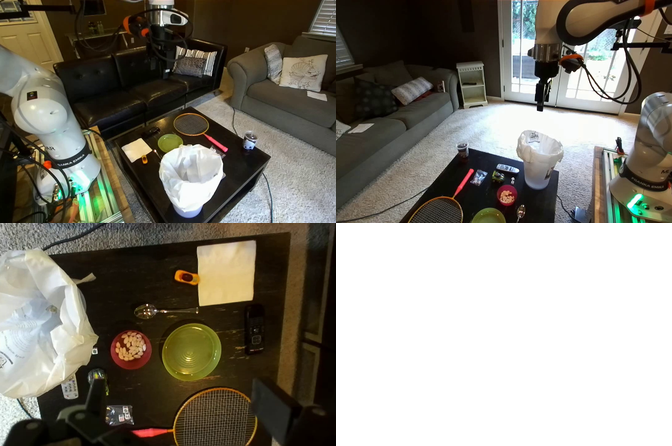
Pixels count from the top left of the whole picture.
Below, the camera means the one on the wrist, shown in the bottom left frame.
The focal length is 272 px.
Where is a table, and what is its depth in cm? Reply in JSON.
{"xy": [127, 267], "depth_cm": 76.9}
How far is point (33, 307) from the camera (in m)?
0.69
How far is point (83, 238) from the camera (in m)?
1.13
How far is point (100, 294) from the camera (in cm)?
78.8
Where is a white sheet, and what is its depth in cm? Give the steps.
Location: (225, 273)
Opposite edges: (225, 243), (230, 302)
Size in the image = √((230 - 225)² + (302 - 243)²) = 59 px
True size ≈ 16.7 cm
Depth = focal length · true size / size in the image = 272 · 16.7 / 59 = 77.0 cm
